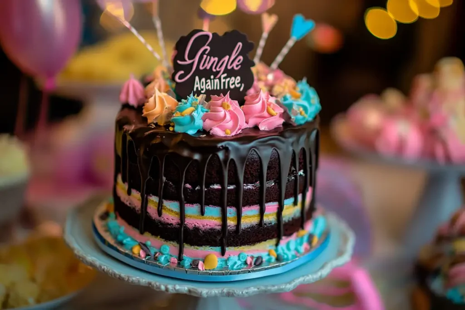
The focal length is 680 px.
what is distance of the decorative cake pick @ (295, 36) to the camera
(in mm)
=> The depth is 665 mm.
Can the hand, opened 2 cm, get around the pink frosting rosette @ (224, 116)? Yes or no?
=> No.
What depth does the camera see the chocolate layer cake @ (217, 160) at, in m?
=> Maybe 0.547 m.
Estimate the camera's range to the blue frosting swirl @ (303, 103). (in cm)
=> Estimated at 60.9 cm.
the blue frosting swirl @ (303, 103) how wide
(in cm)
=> Roughly 3.5 cm.
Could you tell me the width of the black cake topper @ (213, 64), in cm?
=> Close to 7.0 cm.
